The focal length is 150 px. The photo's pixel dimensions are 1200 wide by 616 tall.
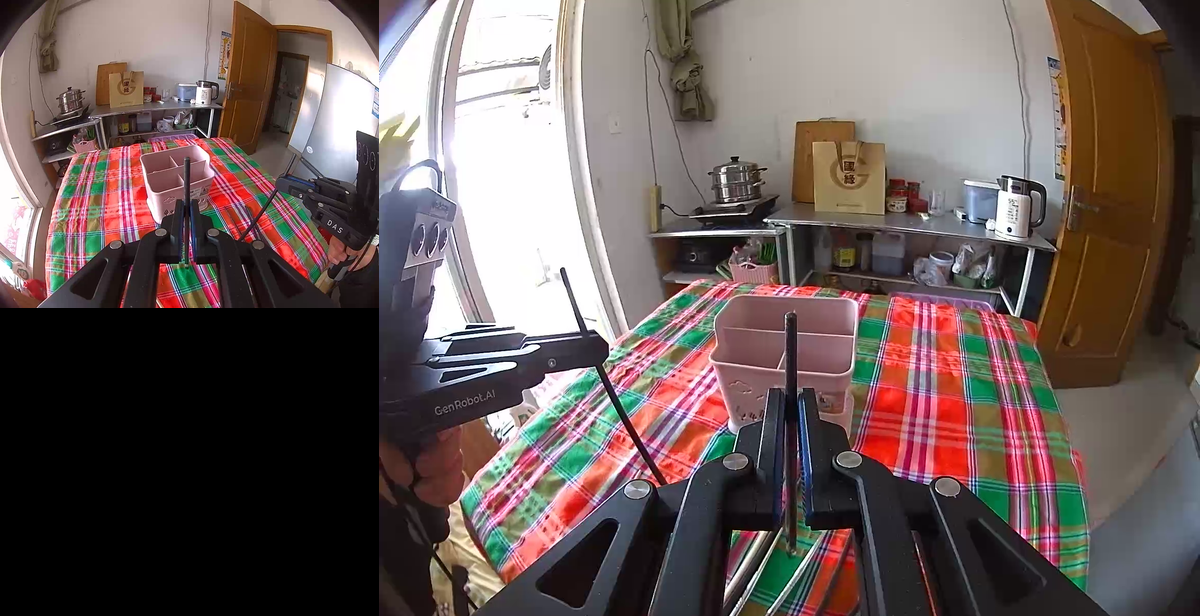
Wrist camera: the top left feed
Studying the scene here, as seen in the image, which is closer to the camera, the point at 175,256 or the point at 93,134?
the point at 175,256

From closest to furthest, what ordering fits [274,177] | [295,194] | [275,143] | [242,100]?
[295,194] → [242,100] → [274,177] → [275,143]

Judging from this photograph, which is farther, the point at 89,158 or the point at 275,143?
the point at 275,143

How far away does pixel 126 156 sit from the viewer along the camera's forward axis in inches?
21.08

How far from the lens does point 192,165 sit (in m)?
0.334

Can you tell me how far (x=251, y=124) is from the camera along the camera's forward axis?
170.5cm

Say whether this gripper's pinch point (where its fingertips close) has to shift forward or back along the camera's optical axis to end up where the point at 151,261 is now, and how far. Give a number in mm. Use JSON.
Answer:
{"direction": "back", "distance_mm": 75}

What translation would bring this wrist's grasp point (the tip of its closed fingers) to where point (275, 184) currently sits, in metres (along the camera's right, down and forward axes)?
(0.111, -0.011, 0.028)

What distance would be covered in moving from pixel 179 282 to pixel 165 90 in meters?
1.513

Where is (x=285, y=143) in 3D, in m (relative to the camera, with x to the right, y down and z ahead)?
(2.176, -0.488, 2.698)

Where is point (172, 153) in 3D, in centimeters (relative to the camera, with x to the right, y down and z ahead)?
(-3.7, -3.0, 34.8)

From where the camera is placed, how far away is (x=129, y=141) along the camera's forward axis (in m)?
1.530

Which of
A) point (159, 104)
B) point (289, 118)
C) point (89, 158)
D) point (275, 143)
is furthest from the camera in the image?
point (289, 118)

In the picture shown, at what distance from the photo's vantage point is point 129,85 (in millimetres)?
1051

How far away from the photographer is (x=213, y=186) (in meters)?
0.446

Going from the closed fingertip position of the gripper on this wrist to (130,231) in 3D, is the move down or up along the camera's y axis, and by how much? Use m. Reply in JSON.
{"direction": "down", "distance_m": 0.119}

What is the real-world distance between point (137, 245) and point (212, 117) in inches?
54.96

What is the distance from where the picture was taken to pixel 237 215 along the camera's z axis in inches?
14.13

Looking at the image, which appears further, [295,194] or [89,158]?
[89,158]

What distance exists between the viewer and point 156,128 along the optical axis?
1.528 meters

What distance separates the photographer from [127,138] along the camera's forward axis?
1482mm

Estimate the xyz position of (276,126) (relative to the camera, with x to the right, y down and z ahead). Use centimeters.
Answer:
(226.8, -101.4, 316.0)

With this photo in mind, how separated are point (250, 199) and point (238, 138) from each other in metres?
1.439

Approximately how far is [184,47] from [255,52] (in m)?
0.772

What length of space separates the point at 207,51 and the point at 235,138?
1.125 metres

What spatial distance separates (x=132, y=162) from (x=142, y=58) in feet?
4.225

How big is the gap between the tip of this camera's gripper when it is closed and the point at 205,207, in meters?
0.266
